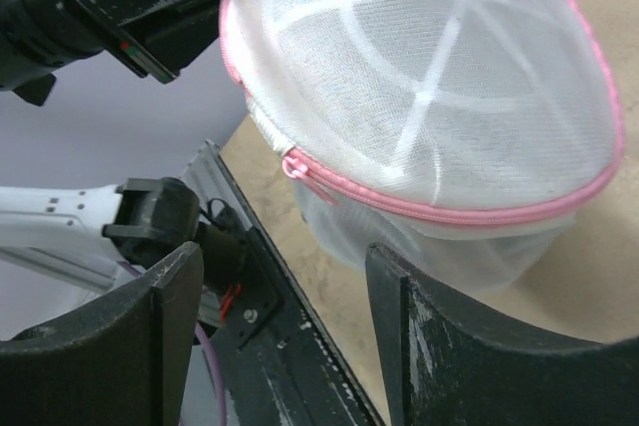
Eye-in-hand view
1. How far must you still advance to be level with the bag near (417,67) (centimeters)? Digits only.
4.5
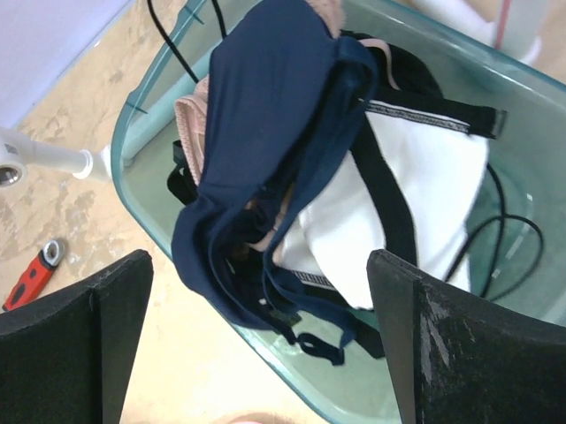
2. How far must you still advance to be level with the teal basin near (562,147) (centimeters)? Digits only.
9.2
